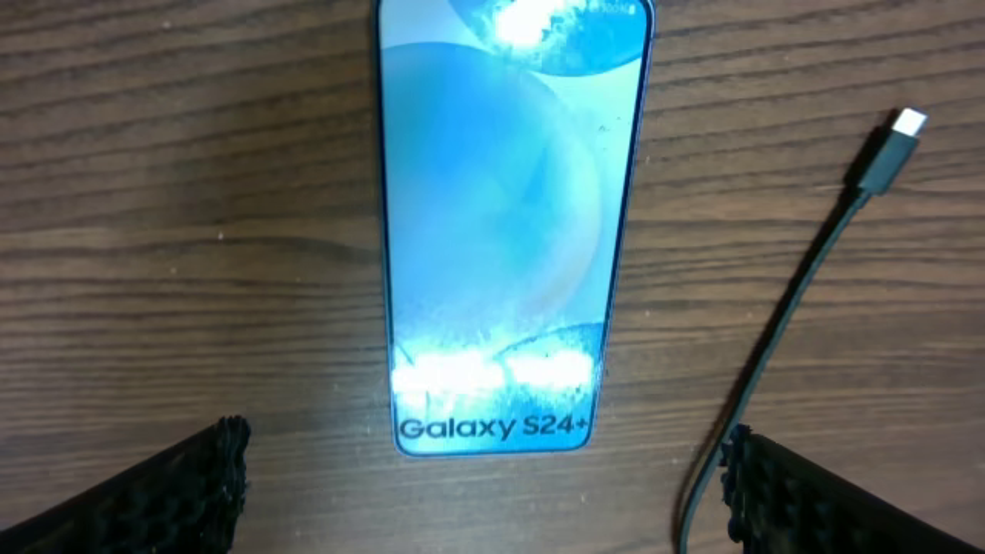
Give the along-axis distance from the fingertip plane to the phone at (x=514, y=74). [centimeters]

7.6 centimeters

